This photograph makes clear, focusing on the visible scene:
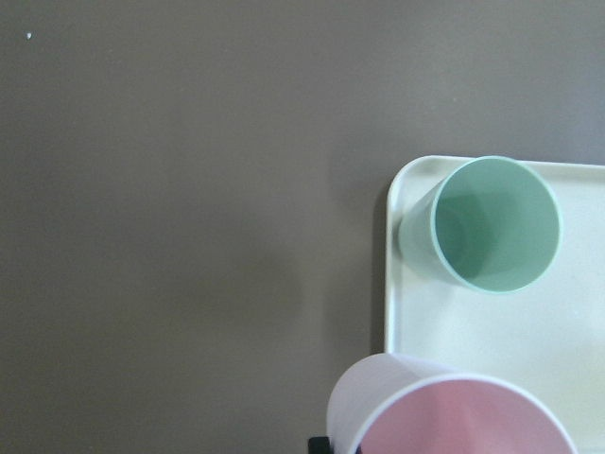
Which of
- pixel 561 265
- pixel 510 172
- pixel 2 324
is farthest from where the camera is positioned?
pixel 561 265

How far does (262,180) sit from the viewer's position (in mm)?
314

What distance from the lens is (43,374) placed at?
28.1 centimetres

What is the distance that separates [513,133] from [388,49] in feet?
0.388

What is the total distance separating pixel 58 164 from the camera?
29.7cm

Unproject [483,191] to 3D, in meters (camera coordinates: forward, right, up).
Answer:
(0.287, 0.118, 0.025)

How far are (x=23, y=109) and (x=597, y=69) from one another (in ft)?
1.448

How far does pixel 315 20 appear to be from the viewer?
13.10 inches

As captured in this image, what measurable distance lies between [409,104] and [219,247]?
0.585 feet

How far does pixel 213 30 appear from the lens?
1.055 feet

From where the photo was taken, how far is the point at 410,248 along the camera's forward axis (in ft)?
0.954

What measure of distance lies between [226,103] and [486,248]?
8.26 inches

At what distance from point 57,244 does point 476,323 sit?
29.7 cm

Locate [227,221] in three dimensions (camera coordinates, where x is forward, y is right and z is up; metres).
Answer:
(0.307, -0.053, 0.005)

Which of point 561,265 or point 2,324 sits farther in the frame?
point 561,265

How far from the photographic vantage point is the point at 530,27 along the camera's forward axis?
0.357m

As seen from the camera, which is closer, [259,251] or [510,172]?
[510,172]

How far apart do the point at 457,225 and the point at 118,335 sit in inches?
9.77

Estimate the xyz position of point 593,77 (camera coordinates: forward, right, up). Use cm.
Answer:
(36.0, 23.9, 12.5)

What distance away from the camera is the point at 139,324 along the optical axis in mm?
292

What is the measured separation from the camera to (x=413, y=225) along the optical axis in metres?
0.282

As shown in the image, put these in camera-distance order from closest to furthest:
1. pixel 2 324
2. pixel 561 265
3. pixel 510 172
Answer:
pixel 510 172, pixel 2 324, pixel 561 265
